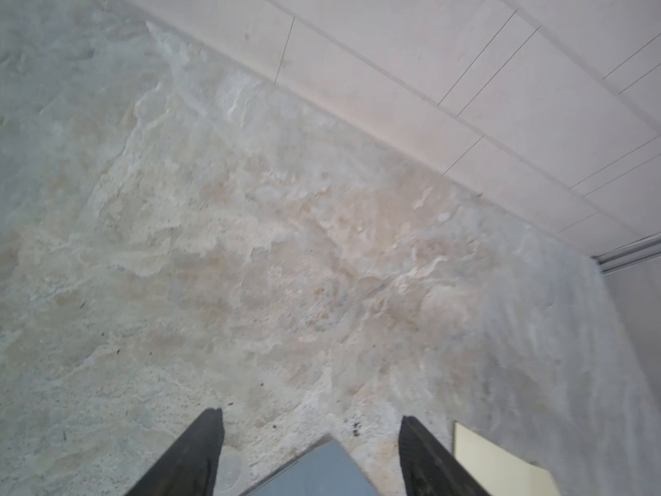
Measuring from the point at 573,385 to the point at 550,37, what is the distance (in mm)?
439

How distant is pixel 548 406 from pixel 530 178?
0.360 m

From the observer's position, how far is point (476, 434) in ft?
0.996

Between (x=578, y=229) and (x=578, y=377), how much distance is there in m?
0.327

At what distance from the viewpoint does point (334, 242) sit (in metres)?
0.329

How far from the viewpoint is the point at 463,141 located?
1.626 ft

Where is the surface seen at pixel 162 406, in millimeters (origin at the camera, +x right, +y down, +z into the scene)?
(-121, 107, 185)

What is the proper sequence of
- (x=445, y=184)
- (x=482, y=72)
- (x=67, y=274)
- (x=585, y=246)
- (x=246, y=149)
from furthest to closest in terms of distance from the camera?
(x=585, y=246) > (x=445, y=184) > (x=482, y=72) > (x=246, y=149) > (x=67, y=274)

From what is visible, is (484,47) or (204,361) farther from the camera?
(484,47)

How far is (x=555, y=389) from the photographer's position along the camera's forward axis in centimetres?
40.0

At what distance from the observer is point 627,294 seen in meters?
0.643

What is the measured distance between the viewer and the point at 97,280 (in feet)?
0.659

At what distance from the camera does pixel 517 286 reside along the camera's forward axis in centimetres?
46.9

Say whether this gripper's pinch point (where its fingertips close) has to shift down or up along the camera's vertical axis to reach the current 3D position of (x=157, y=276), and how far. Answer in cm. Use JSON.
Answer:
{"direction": "up", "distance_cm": 3.4}

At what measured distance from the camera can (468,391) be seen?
32.4 cm

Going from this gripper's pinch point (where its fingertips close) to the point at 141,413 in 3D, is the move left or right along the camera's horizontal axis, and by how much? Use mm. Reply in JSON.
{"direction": "left", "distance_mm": 124}

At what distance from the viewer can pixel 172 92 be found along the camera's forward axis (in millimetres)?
317

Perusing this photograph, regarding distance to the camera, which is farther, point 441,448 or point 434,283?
point 434,283

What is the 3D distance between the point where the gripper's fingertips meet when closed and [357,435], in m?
0.185

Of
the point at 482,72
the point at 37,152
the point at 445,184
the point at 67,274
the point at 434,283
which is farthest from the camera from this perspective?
the point at 445,184

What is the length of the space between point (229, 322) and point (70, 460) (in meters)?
0.125

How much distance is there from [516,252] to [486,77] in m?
0.273

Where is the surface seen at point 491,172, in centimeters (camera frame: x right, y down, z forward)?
(29.2, -12.6, 54.0)

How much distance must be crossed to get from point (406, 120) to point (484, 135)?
0.427 feet

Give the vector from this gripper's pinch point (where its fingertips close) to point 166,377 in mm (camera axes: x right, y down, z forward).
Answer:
(-115, 35, 103)

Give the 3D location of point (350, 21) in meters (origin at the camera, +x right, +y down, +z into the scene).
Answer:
(0.024, -0.271, 0.376)

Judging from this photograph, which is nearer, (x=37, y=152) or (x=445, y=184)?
(x=37, y=152)
